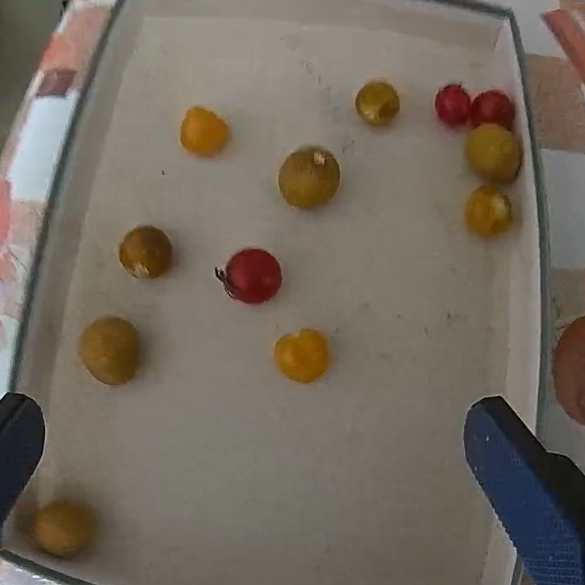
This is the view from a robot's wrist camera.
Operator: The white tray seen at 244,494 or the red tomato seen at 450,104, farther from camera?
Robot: The red tomato.
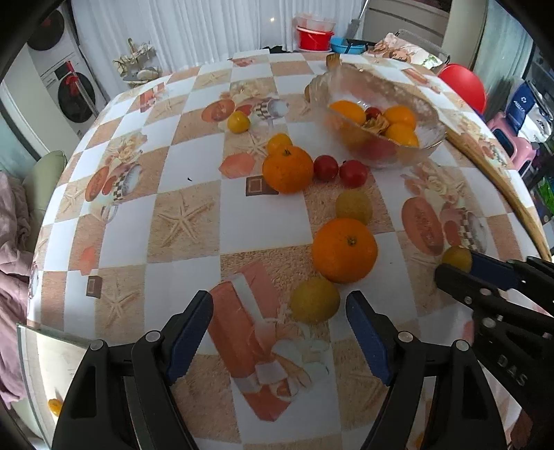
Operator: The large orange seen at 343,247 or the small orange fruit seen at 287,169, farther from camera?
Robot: The small orange fruit.
